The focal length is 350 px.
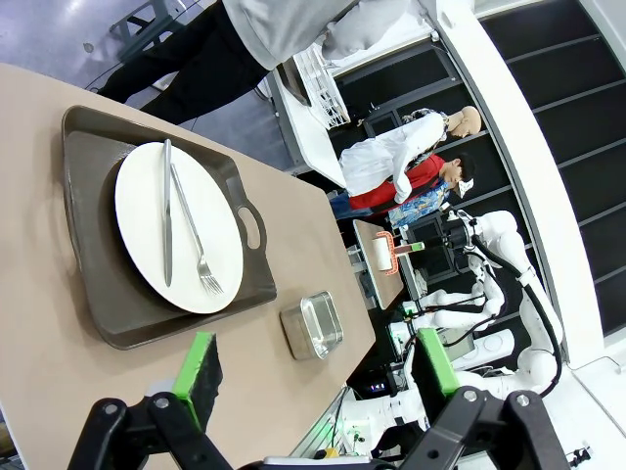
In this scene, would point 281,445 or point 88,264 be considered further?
point 281,445

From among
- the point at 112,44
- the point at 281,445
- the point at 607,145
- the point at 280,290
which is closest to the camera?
the point at 281,445

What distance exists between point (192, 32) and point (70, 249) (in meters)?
0.96

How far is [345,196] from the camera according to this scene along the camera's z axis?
2.19 meters

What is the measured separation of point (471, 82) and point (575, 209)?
80.21 inches

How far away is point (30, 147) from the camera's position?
0.949ft

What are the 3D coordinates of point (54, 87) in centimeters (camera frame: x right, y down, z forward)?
(-32.3, -19.1, 33.3)

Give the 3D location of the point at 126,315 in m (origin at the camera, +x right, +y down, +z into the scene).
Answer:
(-0.207, 0.084, 0.356)

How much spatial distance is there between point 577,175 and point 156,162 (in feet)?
15.06

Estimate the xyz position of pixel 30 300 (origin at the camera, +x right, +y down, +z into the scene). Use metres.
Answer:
(-0.259, 0.055, 0.252)

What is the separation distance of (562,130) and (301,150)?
3.91m

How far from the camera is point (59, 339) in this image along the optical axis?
0.27 metres

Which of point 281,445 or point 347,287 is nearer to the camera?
point 281,445

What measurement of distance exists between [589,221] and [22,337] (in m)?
4.82

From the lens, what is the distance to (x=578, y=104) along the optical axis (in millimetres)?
3342

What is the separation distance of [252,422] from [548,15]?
18.151ft

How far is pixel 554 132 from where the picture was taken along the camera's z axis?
11.497ft

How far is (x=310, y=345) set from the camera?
0.64m

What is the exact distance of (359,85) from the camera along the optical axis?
181.24 inches

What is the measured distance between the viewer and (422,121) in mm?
1798

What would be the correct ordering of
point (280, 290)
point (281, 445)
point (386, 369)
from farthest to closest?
1. point (386, 369)
2. point (280, 290)
3. point (281, 445)

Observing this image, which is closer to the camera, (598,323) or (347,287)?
(347,287)

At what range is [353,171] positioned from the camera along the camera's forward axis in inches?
79.28
